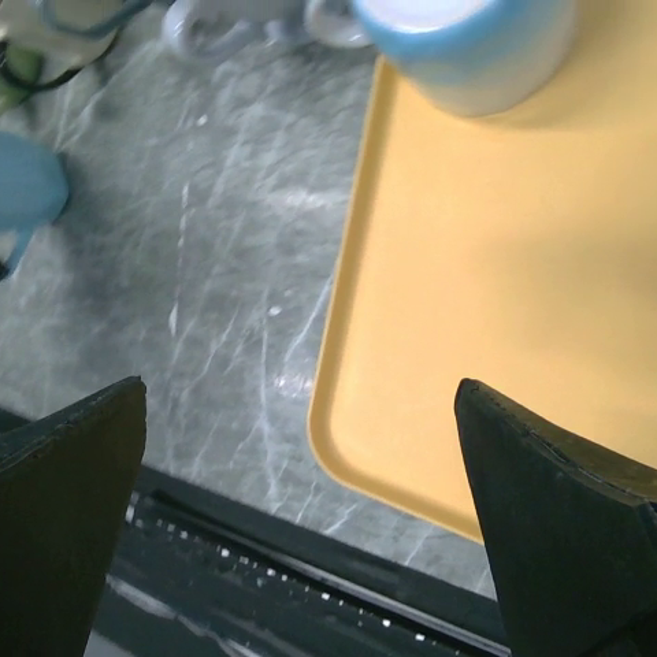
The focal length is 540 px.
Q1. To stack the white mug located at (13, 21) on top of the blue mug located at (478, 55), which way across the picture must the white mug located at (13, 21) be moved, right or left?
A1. right

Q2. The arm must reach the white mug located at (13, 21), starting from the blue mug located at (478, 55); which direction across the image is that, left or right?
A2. left

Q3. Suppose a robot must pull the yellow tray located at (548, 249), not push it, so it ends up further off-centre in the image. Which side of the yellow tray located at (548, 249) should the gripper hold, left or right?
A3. right

